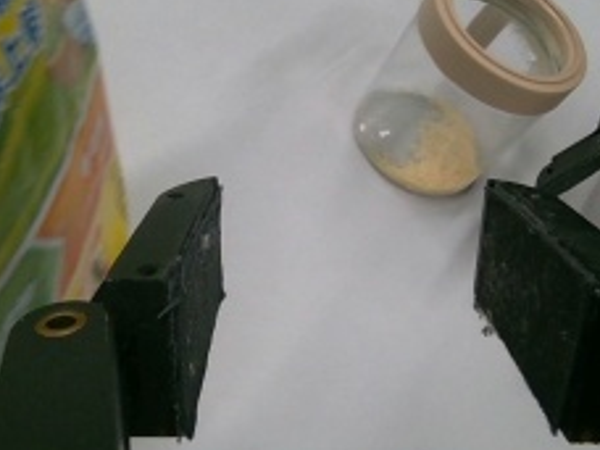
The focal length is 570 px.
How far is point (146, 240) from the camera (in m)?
0.083
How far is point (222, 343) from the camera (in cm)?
24.1
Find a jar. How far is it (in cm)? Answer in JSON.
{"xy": [482, 67], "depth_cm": 23.6}
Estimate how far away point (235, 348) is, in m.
0.242
